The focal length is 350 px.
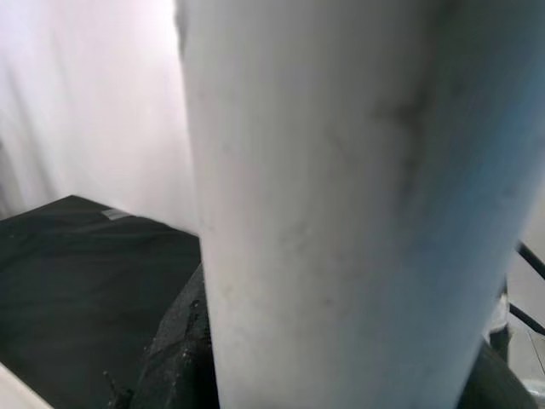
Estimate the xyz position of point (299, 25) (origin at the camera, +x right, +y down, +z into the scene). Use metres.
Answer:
(0.003, -0.022, 0.043)

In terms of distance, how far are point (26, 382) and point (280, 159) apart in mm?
437

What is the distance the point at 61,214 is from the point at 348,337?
0.83 metres

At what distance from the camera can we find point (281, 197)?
0.169 feet

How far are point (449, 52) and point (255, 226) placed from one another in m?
0.04

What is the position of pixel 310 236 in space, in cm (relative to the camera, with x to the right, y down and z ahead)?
(0.5, 0.5, 5.0)

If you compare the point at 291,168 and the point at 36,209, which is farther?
the point at 36,209

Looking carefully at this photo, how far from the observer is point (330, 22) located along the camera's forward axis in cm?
4.2

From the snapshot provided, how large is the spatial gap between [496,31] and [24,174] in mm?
927

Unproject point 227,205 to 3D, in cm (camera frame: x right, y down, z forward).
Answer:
(-0.8, 0.0, 5.7)

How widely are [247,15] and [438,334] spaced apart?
0.05 meters

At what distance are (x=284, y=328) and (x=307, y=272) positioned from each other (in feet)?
0.04

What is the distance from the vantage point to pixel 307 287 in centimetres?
5.1

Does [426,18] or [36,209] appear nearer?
[426,18]

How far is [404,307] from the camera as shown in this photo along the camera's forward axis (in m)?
0.05

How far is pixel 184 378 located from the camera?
0.06 metres

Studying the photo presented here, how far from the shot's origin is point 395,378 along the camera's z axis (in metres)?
0.05

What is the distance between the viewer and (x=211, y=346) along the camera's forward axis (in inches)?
2.57

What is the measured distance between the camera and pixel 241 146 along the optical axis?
0.179 ft

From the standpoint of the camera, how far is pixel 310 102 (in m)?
0.05

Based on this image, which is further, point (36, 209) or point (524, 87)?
point (36, 209)
